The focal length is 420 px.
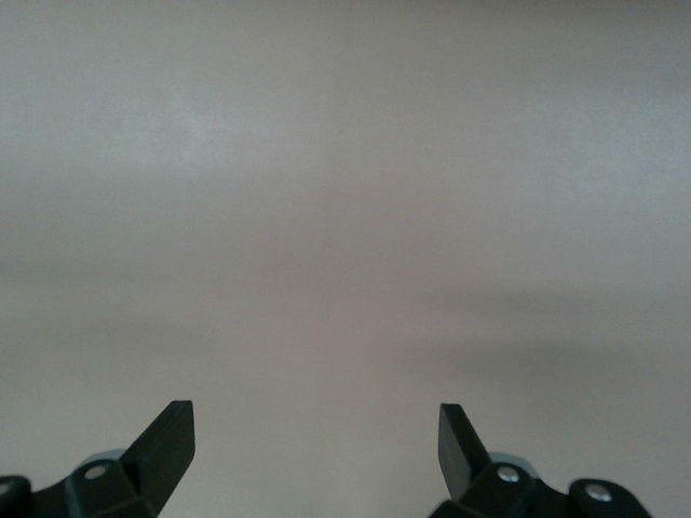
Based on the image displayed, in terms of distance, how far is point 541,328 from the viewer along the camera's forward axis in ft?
1.779

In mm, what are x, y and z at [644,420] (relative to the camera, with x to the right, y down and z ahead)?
(398, 215, 557)

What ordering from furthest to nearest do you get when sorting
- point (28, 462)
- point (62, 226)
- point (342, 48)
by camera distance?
1. point (28, 462)
2. point (62, 226)
3. point (342, 48)

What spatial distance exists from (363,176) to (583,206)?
27.6cm

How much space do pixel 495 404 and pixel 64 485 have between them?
55.0cm

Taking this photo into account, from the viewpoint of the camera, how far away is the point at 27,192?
53.9cm

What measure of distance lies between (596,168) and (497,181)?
0.397 ft

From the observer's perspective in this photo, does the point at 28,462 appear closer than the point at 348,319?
No

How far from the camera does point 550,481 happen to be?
0.577 m

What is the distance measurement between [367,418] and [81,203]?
474mm

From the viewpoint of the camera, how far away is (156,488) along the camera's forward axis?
120 mm

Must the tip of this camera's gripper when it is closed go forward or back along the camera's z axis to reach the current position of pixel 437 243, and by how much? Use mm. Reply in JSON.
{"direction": "forward", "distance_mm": 366}

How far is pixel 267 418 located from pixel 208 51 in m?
0.482

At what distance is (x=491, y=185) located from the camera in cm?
51.5

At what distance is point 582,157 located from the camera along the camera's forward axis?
1.656ft

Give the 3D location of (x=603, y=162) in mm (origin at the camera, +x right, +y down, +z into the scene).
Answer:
(310, -120, 505)

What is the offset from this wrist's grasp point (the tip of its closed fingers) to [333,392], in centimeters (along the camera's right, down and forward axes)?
(-1.0, 12.0, 40.5)

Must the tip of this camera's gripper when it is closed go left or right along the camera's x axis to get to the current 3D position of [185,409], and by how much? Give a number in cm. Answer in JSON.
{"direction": "left", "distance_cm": 4.5}

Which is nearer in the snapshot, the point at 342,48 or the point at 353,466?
the point at 342,48

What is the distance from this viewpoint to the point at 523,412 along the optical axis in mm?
562

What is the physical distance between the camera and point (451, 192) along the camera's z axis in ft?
1.700

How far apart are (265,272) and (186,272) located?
0.105 meters

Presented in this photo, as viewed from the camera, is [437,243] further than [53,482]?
No

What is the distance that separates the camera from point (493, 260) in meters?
0.530

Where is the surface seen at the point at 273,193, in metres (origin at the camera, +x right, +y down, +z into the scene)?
(-0.094, -0.084, 0.527)

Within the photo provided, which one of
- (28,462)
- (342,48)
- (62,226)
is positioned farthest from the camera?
(28,462)

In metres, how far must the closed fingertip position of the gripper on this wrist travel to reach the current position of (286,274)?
0.389
